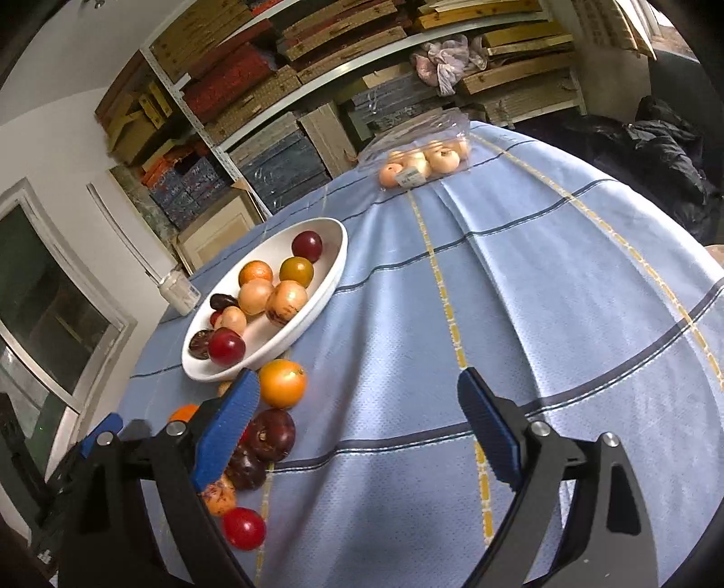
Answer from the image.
How far from the camera would you say point (469, 385) is? Round it.
=> about 10 cm
Which object has the greater depth, point (222, 428) or point (334, 94)?
=> point (334, 94)
What distance is point (450, 401) from the camera at? Round it.
=> about 15 cm
Report the depth value at point (197, 169). Round it.
=> about 126 cm
Quick one: point (416, 240) nearer the lens than point (383, 453)? (Y/N)
=> N
